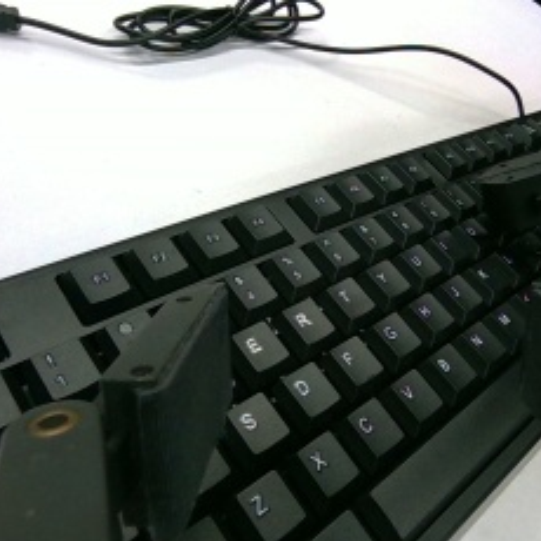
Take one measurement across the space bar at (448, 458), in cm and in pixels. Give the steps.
True size ≈ 1.5 cm
Endpoints: (431, 441), (470, 479)
Apparent size = √((470 − 431)² + (479 − 441)²) = 54 px
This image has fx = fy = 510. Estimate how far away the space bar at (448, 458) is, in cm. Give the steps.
Distance = focal length × true size / apparent size = 510 × 1.5 / 54 = 14.2 cm
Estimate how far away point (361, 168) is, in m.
0.225
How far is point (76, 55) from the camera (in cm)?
24.7
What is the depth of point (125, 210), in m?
0.195
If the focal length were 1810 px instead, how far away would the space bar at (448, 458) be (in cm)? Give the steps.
Distance = focal length × true size / apparent size = 1810 × 1.5 / 54 = 50.3 cm
